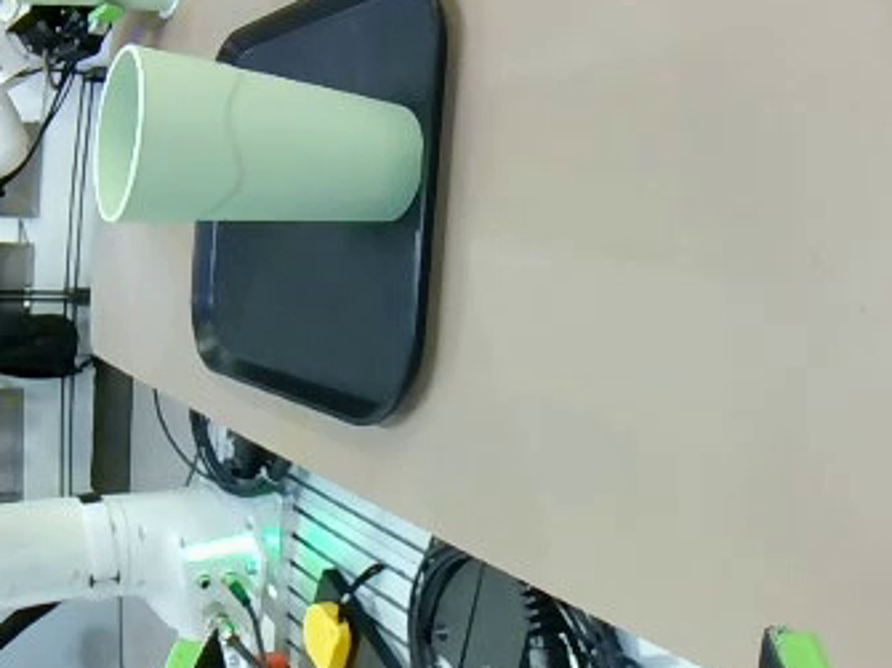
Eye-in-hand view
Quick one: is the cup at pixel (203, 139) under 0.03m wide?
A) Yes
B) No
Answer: B) No
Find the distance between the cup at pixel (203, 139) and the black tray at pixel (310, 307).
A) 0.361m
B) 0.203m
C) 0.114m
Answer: B) 0.203m
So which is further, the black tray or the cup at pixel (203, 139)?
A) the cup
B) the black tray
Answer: B) the black tray
